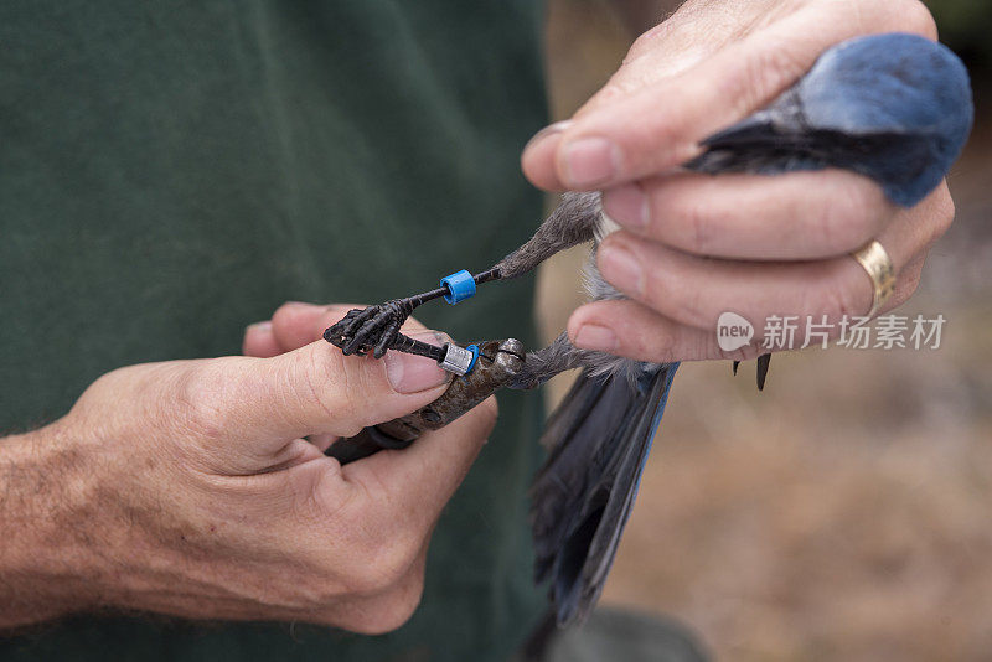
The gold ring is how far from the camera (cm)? Close to 36.9cm.
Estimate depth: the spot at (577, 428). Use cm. Roughly 49.2cm.
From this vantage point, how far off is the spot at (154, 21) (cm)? Depth: 46.6cm.
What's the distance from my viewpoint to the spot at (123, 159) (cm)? Approximately 47.4cm.
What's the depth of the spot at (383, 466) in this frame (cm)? Its depth is about 45.1cm.
